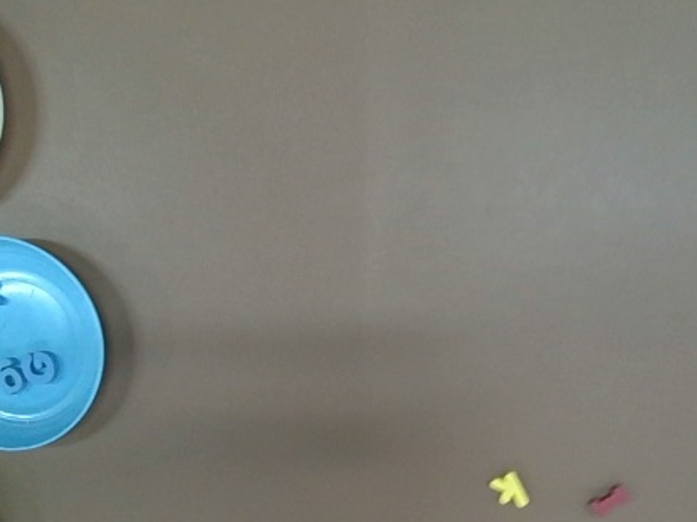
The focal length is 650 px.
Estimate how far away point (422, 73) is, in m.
0.543
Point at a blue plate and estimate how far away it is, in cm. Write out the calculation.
Pixel: (2, 339)
Endpoints: (0, 237), (0, 448)
Size in the image = 448 - 237 = 211 px
Real size ≈ 19.6 cm
Depth = focal length * real size / size in the image = 650 * 19.6 / 211 = 60.4 cm
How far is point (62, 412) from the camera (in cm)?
60.1
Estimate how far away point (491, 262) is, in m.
0.559
